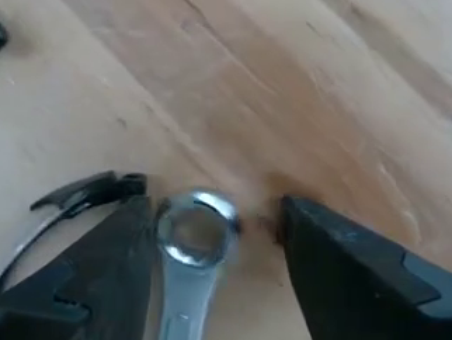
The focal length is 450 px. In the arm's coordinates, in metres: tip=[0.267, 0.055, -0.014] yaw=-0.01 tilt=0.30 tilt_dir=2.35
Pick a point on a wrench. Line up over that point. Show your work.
Wrench: pixel (188, 250)
Spot straight below the gripper: (223, 213)
Error right in the image ≈ -0.007 m
Error up in the image ≈ -0.007 m
Image right, in the arm's axes = (cos(yaw), sin(yaw)) = (cos(-0.01), sin(-0.01)) = (1.000, -0.010)
Image up, in the arm's axes = (-sin(yaw), cos(yaw)) = (0.010, 1.000)
Move = error right × image right + error up × image up = -0.007 × (1.000, -0.010) + (-0.007) × (0.010, 1.000) = (-0.007, -0.007) m
Goal = tip + move = (0.267, 0.055) + (-0.007, -0.007) = (0.260, 0.048) m
Distance to move = √((-0.007)² + (-0.007)²) = 0.010 m
Lined up already (within 0.02 m)? 0.010 < 0.02, so yes
